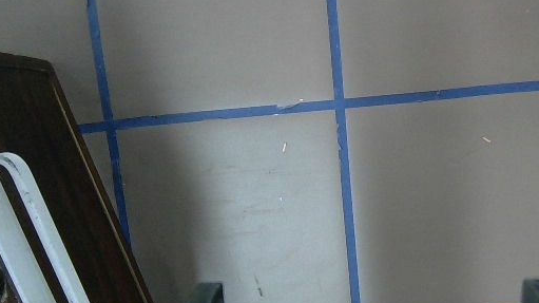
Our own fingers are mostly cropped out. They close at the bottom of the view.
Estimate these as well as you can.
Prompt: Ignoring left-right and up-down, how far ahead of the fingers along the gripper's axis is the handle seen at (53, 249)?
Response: 18.0 cm

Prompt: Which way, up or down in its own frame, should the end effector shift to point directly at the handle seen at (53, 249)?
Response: down

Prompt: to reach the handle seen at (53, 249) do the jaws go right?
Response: no

